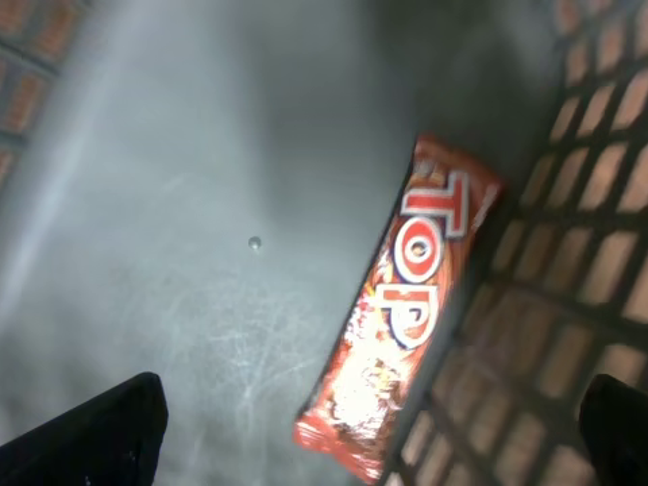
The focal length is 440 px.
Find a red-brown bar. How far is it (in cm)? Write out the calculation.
Pixel: (344, 424)
Opposite edges: (335, 455), (464, 155)
Size in pixels = √((464 − 335)² + (455 − 155)²) = 327 px
Actual size ≈ 17.4 cm
Distance from the camera = focal length × actual size / size in pixels = 440 × 17.4 / 327 = 23.4 cm
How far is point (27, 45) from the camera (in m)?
0.179
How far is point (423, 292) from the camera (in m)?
0.223
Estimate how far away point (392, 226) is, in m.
0.228
